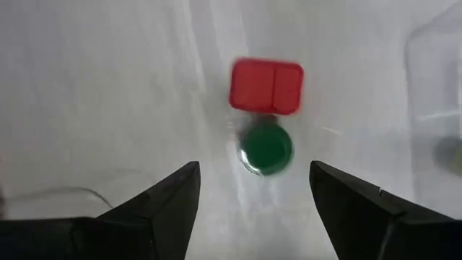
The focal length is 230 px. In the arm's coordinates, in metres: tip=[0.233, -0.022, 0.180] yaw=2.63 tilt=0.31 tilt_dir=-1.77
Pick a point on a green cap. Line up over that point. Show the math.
Green cap: at (266, 147)
Spot straight below the gripper: (257, 146)
Error right in the picture ≈ 0.008 m
Error up in the picture ≈ 0.000 m
Picture right, in the arm's axes = (cos(yaw), sin(yaw)) = (cos(2.63), sin(2.63)) = (-0.872, 0.490)
Picture up, in the arm's axes = (-sin(yaw), cos(yaw)) = (-0.490, -0.872)
Move = error right × picture right + error up × picture up = 0.008 × (-0.872, 0.490) + 0.000 × (-0.490, -0.872) = (-0.007, 0.004) m
Goal = tip + move = (0.233, -0.022) + (-0.007, 0.004) = (0.226, -0.018) m
Distance to move = √((-0.007)² + 0.004²) = 0.008 m
Lined up to begin with (within 0.02 m)? 0.008 < 0.02, so yes
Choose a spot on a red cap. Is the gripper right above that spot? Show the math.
Red cap: at (266, 87)
Spot straight below the gripper: (257, 146)
Error right in the picture ≈ 0.008 m
Error up in the picture ≈ 0.051 m
Picture right, in the arm's axes = (cos(yaw), sin(yaw)) = (cos(2.63), sin(2.63)) = (-0.872, 0.490)
Picture up, in the arm's axes = (-sin(yaw), cos(yaw)) = (-0.490, -0.872)
Move = error right × picture right + error up × picture up = 0.008 × (-0.872, 0.490) + 0.051 × (-0.490, -0.872) = (-0.032, -0.041) m
Goal = tip + move = (0.233, -0.022) + (-0.032, -0.041) = (0.201, -0.063) m
Distance to move = √((-0.032)² + (-0.041)²) = 0.052 m
Lined up (within 0.02 m)? 0.052 ≥ 0.02, so no
